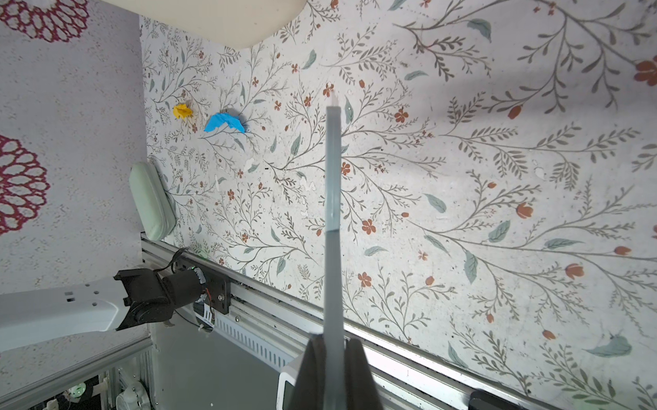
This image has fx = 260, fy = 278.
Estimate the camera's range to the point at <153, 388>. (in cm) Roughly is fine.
The camera is 80 centimeters from the point at <153, 388>.
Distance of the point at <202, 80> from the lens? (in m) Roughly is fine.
I'd estimate 0.50 meters.
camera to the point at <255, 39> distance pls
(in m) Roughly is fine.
Its depth is about 0.39 meters.
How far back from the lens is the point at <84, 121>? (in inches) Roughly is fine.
About 25 inches from the camera.
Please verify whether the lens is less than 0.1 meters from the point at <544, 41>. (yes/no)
no
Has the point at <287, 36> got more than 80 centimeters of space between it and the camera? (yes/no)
no
